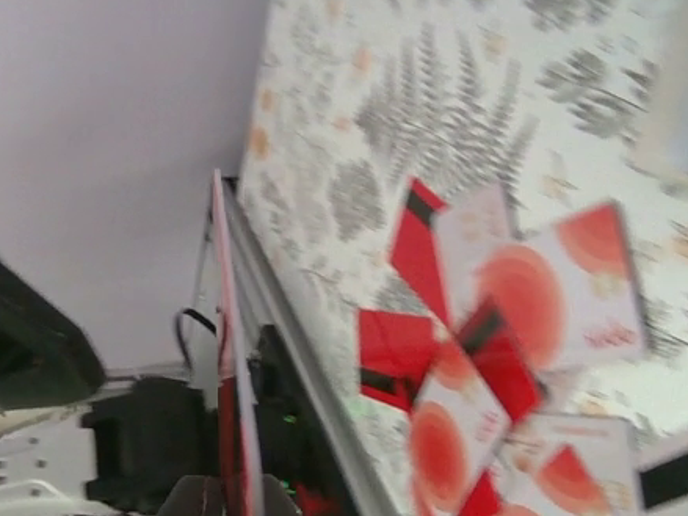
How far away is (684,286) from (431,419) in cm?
15.5

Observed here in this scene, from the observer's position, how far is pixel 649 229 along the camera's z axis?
0.245 m

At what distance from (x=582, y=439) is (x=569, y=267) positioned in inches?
2.55

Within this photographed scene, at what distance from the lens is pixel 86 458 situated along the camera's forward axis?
1.352ft

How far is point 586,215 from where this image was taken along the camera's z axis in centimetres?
26.7

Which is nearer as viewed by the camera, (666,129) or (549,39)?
(666,129)

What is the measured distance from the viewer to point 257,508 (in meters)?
0.075

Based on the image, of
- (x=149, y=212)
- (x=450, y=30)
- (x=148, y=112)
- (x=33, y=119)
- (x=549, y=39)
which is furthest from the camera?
(x=149, y=212)

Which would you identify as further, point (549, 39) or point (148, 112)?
point (148, 112)

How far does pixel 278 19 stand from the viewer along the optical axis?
0.542 m

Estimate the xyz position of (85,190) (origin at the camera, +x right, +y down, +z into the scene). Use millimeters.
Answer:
(-262, -69, 650)

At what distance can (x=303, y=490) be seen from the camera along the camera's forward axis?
1.557 ft

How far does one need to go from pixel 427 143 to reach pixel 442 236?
51 millimetres

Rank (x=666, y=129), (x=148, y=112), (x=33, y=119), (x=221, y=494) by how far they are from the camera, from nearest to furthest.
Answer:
(x=221, y=494) → (x=666, y=129) → (x=33, y=119) → (x=148, y=112)

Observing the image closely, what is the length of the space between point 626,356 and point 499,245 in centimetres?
7.6

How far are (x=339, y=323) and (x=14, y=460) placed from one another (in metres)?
0.233

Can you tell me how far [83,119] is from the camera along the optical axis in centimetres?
60.6

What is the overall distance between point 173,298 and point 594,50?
60.8 centimetres

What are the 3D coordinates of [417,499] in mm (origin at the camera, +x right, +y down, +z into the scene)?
(38, 130, 373)

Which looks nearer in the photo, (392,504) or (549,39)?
(549,39)

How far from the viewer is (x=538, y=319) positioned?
0.947ft

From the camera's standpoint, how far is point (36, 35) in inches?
21.36

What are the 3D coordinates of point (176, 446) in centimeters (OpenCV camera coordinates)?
(-10.9, 12.2, 42.3)
